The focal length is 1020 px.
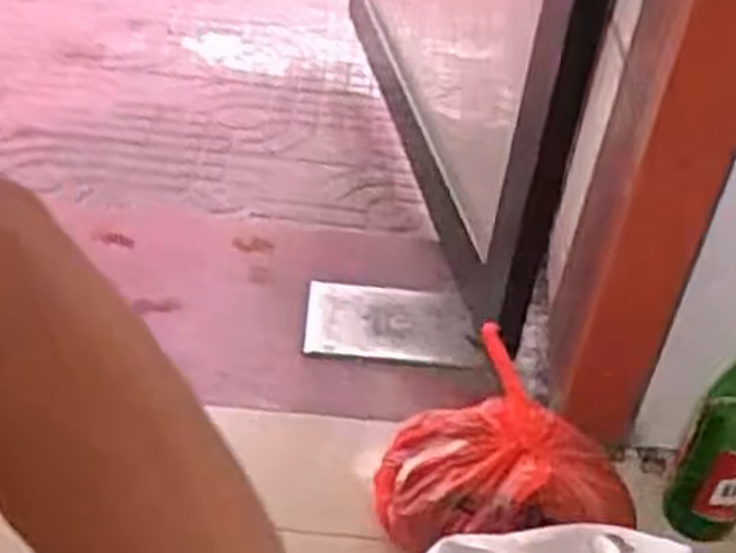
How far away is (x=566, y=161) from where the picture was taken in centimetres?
128.6

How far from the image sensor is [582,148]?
1.233 metres

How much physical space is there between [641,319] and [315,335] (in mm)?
462

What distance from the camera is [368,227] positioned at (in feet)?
4.204

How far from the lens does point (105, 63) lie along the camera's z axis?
1.512m

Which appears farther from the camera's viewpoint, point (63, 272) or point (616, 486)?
point (616, 486)

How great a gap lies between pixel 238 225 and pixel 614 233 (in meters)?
0.475

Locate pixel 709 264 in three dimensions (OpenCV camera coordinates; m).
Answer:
(0.410, -0.014, 1.218)

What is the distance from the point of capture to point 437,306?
1.103 metres

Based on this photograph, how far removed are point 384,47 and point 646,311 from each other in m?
0.470

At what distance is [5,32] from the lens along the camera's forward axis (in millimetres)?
1688

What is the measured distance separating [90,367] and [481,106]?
131.6 cm

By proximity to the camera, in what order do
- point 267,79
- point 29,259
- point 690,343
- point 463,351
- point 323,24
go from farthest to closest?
point 323,24 → point 267,79 → point 690,343 → point 463,351 → point 29,259

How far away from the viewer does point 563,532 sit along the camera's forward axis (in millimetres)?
782

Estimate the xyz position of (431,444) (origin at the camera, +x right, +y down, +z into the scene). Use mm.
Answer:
(56, 149, 896)

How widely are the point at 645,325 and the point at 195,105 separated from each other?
0.686 metres

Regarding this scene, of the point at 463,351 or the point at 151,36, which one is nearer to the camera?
the point at 463,351

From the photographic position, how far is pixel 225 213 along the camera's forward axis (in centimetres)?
126.5

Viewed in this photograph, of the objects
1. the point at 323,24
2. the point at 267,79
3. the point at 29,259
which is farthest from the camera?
the point at 323,24

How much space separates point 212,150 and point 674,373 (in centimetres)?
67.9

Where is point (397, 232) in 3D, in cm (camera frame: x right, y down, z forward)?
(3.7, -5.5, 126.9)

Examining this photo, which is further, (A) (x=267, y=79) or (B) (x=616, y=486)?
(A) (x=267, y=79)

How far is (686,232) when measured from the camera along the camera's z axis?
48.36 inches
